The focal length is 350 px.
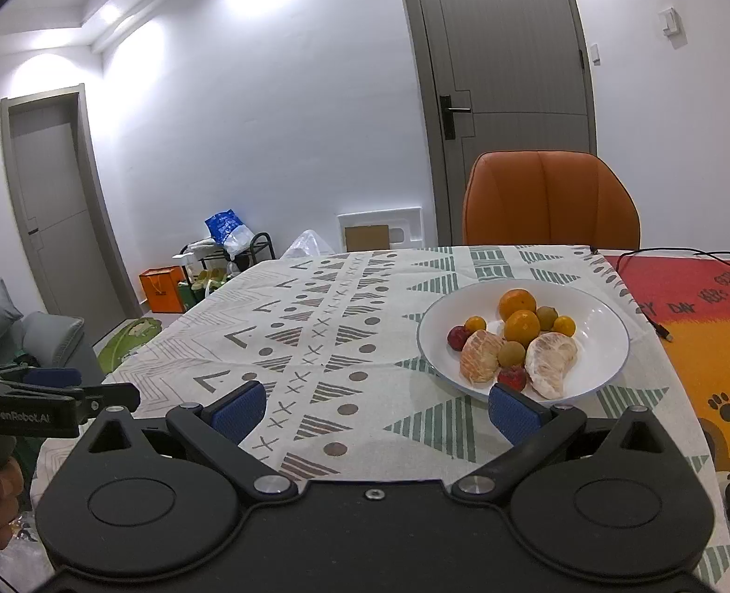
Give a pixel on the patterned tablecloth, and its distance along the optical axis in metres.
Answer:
(318, 338), 0.407 metres

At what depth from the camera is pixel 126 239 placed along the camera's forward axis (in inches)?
91.06

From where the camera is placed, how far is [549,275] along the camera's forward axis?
0.453m

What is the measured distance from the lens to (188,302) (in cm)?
223.3

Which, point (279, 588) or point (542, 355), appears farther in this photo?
point (542, 355)

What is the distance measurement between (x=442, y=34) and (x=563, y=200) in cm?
119.7

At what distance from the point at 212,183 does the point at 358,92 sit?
1.077 meters

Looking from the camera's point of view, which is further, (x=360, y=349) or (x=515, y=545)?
(x=360, y=349)

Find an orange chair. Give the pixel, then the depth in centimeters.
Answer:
[549,200], 76.5 centimeters

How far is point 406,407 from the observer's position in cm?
28.5

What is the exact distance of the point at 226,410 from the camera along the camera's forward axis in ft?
0.336

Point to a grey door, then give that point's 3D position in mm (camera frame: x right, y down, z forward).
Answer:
[507,86], at (685, -1025, 1367)

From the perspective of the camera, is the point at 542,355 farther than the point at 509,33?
No

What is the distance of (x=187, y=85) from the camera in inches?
67.32

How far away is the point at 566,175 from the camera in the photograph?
73.4 centimetres

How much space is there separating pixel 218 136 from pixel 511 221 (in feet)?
6.009

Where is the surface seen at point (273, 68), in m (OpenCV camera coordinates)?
(-0.518, -1.262, 1.583)

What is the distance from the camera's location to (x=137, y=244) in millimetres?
2388

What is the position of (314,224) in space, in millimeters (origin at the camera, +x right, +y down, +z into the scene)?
(-289, -415, 1956)

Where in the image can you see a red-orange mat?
[692, 319]

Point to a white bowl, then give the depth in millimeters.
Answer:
[594, 319], 302 millimeters

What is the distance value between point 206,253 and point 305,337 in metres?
1.894
